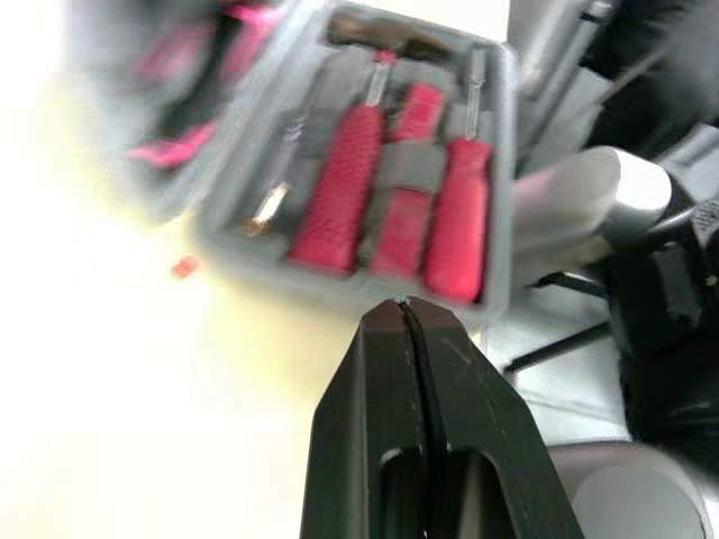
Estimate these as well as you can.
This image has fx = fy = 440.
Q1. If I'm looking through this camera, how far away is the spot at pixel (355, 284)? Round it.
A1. about 6 in

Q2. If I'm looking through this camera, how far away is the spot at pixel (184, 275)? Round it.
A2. about 6 in

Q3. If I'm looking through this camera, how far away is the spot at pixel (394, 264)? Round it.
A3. about 6 in

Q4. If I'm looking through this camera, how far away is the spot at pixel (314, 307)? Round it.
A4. about 6 in

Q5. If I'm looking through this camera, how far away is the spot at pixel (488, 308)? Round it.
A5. about 7 in

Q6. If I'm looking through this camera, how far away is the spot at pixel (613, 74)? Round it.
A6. about 35 in

